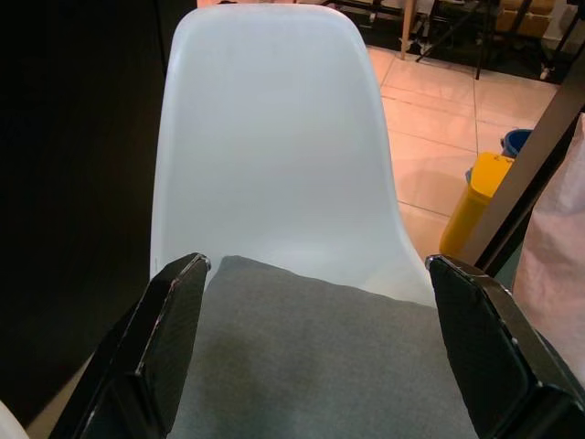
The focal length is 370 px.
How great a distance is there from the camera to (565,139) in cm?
58.9

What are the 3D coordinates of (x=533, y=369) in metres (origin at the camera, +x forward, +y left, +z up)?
(0.067, -0.043, -0.028)

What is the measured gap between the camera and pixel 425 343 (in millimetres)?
412

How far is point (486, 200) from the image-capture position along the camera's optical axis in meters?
1.02

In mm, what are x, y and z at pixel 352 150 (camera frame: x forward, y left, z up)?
(555, -83, 97)

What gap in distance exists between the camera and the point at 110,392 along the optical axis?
64 mm

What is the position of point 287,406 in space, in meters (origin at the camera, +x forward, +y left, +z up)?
(0.347, 0.008, -0.176)

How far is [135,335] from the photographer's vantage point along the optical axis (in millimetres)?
74

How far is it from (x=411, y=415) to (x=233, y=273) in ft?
0.85

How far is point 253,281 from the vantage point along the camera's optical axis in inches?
18.33

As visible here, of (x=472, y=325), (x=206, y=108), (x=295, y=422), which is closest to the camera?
(x=472, y=325)

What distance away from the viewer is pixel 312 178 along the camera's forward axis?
55.6cm

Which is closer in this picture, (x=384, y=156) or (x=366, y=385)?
(x=366, y=385)

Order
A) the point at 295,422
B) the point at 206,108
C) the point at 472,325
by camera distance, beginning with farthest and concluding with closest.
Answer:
the point at 206,108 → the point at 295,422 → the point at 472,325

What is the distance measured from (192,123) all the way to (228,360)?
0.903 feet

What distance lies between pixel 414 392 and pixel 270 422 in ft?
0.46

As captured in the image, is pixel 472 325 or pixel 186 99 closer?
pixel 472 325

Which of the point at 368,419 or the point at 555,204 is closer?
the point at 368,419

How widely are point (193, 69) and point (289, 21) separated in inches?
5.70

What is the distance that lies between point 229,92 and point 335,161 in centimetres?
17.9

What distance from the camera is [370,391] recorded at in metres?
0.36

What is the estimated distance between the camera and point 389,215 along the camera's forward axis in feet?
1.98

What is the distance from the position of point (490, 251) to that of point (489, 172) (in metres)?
0.40
